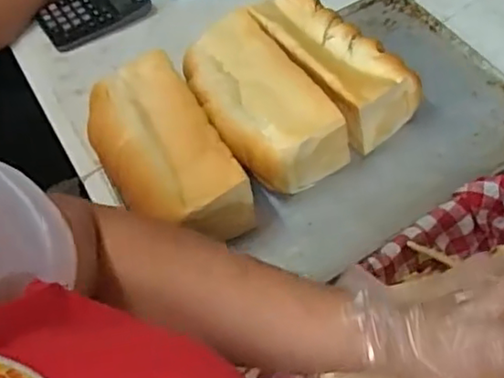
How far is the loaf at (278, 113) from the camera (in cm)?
69.5
